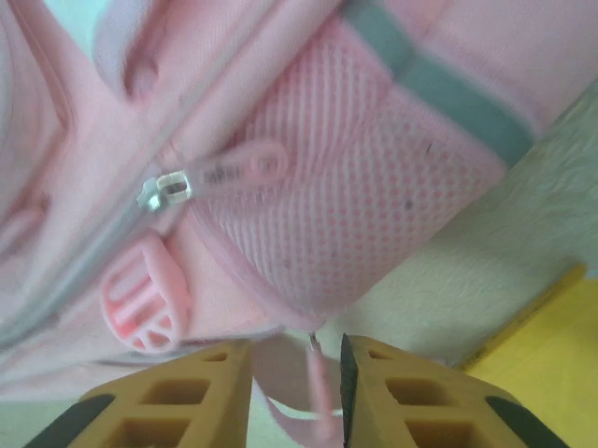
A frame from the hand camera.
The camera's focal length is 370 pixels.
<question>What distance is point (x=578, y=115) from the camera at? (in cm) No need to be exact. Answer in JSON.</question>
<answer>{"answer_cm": 11}</answer>
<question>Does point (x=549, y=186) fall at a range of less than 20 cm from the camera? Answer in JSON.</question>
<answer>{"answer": true}</answer>
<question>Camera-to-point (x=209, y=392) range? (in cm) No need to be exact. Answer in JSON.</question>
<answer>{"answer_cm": 7}</answer>
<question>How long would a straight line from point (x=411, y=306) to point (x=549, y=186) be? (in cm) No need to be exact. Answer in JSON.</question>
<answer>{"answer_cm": 6}</answer>
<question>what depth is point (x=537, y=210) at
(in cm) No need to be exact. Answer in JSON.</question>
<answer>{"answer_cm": 11}</answer>
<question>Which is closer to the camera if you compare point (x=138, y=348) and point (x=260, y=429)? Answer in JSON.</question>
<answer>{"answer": "point (x=138, y=348)"}</answer>
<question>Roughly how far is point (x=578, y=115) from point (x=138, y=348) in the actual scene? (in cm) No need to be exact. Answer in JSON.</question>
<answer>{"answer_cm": 16}</answer>
